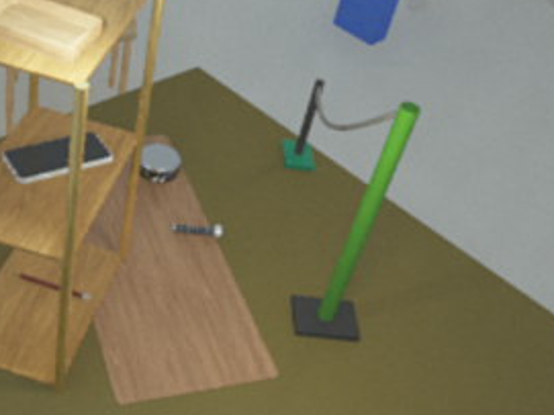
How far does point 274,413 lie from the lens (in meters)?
1.142

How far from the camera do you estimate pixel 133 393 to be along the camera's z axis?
1.106 meters

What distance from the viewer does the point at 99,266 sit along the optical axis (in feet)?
4.152

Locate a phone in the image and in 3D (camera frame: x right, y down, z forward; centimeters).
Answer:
(54,158), at (-30.5, -6.8, 104.2)

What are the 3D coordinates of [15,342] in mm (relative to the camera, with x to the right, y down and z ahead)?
(-384, 199, 1114)

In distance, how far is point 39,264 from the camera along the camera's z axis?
4.060 ft

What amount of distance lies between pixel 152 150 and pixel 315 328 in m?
0.480

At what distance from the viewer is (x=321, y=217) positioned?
1.505 metres

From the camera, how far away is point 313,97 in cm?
152.9

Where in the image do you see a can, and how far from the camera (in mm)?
[160, 164], 1457 mm

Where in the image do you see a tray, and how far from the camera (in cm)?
(39, 25), 81.9 cm

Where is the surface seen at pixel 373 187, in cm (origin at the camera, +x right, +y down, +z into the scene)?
(13.2, -2.9, 110.9)

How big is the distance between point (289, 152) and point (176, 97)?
292 millimetres

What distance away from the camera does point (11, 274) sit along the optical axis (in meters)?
1.207

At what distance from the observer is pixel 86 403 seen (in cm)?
107.5
